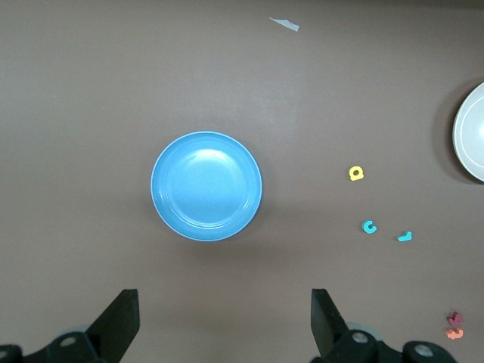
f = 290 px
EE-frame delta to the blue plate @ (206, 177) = Left: 0.060 m; up: 0.043 m; forward: 0.378 m.
